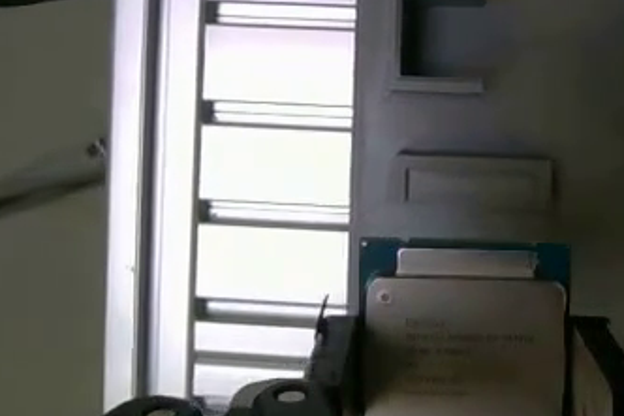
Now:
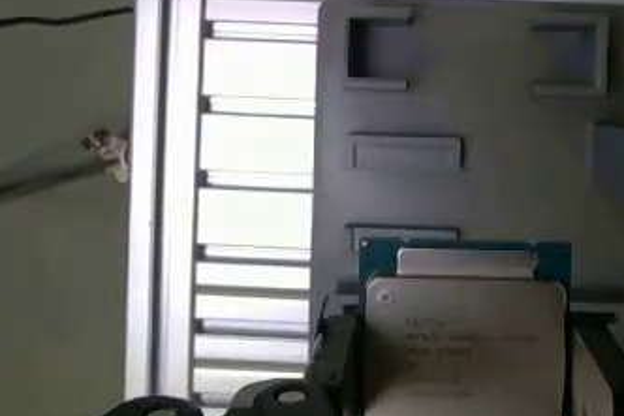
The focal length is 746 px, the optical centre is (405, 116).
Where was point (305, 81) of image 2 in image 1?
[340, 83]
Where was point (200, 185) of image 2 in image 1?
[199, 219]
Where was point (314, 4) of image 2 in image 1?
out of view
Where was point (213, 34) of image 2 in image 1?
[217, 19]
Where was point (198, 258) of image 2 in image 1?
[197, 314]
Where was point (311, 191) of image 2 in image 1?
[347, 228]
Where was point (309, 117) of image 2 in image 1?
[345, 130]
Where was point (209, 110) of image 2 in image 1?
[212, 119]
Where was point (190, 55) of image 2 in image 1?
[188, 47]
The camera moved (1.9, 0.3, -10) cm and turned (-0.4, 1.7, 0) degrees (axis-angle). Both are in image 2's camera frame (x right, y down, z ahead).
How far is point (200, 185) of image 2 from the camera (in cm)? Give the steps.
Same point in image 1: (199, 219)
Lens distortion: small
Without the rotation = (199, 219) rotated by (0.4, -1.7, 0) degrees = (175, 215)
Parallax in y = 215 − 185 = 30 px
Pixels from centre = 215 − 116 = 99 px
Depth = (focal length × move down − pixels from centre × move ahead) ÷ parallax = (746 × 0.3 − 99 × (-10)) ÷ 30 = (223.8 − (-990)) ÷ 30 = 1213.8 ÷ 30 = 40.5 cm
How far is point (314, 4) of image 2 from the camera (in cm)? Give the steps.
Same point in image 1: out of view, so can't triangulate
Estimated depth ≈ 39.1 cm
